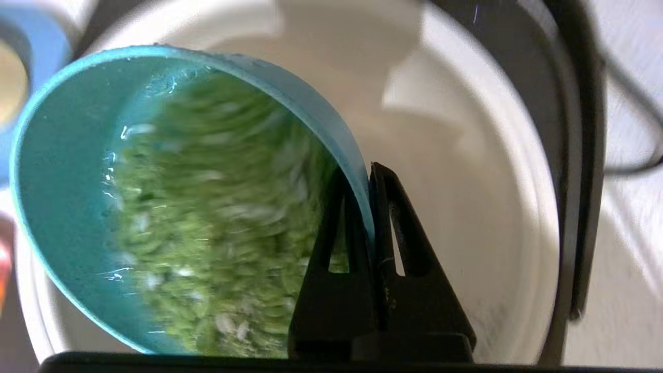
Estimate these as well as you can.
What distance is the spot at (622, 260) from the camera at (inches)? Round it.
About 11 inches.
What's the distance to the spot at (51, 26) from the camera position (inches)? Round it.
Somewhere near 14 inches.
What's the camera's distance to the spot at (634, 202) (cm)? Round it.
28 centimetres from the camera.
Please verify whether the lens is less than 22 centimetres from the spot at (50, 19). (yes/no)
No
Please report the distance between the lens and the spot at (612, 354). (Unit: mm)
Maybe 282 millimetres.
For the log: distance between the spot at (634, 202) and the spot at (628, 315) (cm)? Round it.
About 10 centimetres.
